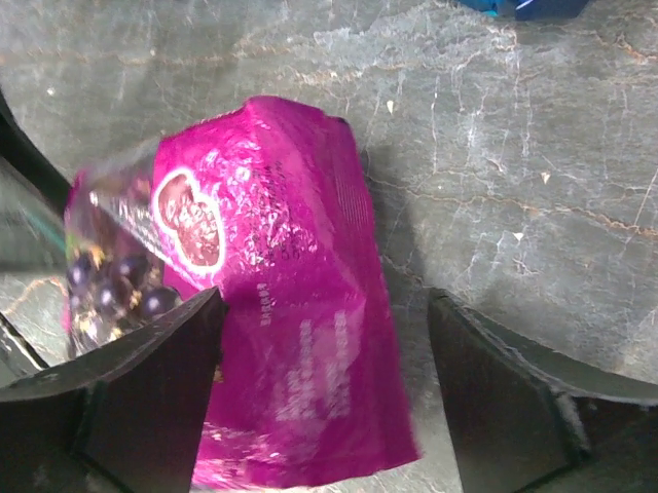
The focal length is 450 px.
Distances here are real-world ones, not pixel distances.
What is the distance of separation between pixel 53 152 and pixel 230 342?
25.9 cm

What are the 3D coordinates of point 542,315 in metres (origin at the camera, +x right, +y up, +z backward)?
(0.078, -0.025, -0.161)

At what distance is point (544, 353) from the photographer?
0.295ft

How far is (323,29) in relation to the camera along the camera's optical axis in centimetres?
22.0

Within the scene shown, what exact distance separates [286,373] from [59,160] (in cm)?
26.7

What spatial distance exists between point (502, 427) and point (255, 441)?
0.254 feet

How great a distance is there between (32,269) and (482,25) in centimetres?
21.9

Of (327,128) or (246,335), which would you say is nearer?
(246,335)

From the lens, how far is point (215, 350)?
137mm

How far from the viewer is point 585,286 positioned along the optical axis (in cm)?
15.6

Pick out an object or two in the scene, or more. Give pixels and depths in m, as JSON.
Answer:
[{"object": "bag", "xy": [276, 257], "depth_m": 0.134}]

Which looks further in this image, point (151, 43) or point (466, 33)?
point (151, 43)

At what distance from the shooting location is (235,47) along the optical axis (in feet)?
0.80

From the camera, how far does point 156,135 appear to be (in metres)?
0.27

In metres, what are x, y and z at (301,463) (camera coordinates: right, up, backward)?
(-0.008, -0.065, -0.133)

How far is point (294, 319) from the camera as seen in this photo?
133mm

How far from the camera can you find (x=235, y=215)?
138mm

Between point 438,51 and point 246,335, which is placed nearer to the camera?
point 246,335
